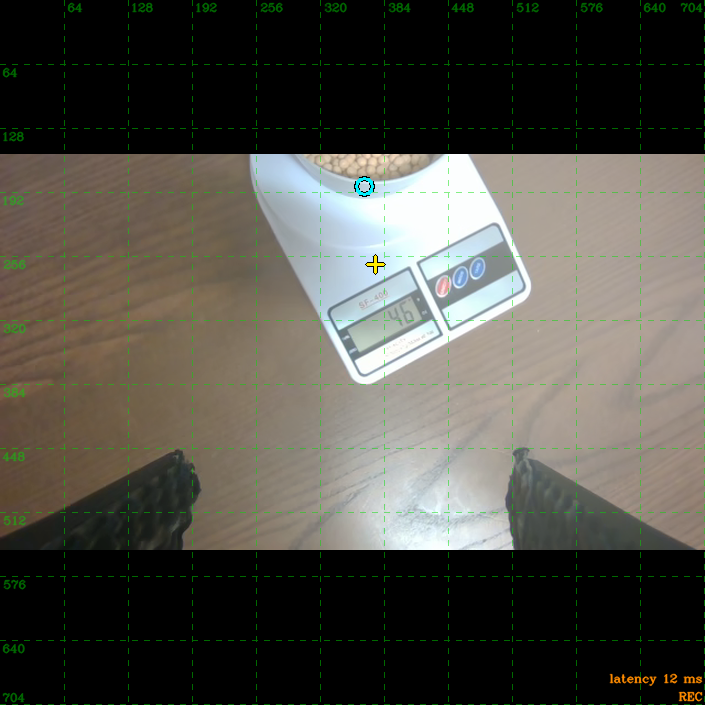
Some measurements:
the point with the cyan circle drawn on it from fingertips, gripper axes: Right 5 mm / up 68 mm / forward 161 mm
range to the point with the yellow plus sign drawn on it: 253 mm
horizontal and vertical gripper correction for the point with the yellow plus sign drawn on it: Right 14 mm / up 17 mm
